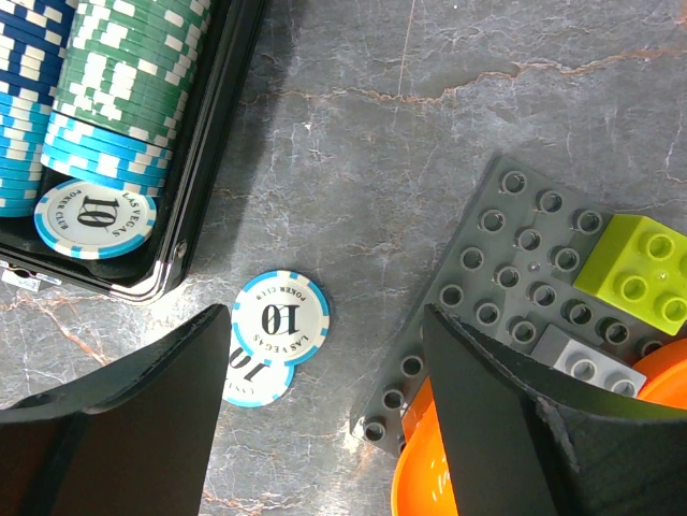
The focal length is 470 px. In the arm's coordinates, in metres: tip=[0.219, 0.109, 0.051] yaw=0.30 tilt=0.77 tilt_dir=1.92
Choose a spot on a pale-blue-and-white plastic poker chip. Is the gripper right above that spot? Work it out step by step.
Pale-blue-and-white plastic poker chip: pixel (280, 311)
Going straight down, the gripper lands at: (332, 288)
Gap right in the picture ~ -0.022 m
Gap up in the picture ~ -0.009 m
Picture right, in the arm's axes = (cos(yaw), sin(yaw)) = (cos(0.30), sin(0.30)) = (0.955, 0.296)
Picture up, in the arm's axes = (-sin(yaw), cos(yaw)) = (-0.296, 0.955)
Move = gap right * picture right + gap up * picture up = -0.022 * (0.955, 0.296) + (-0.009) * (-0.296, 0.955) = (-0.018, -0.015) m
New position = tip + move = (0.219, 0.109) + (-0.018, -0.015) = (0.201, 0.094) m
Length of the move = sqrt((-0.018)**2 + (-0.015)**2) = 0.023 m
Lined up (within 0.02 m)? 0.023 >= 0.02, so no
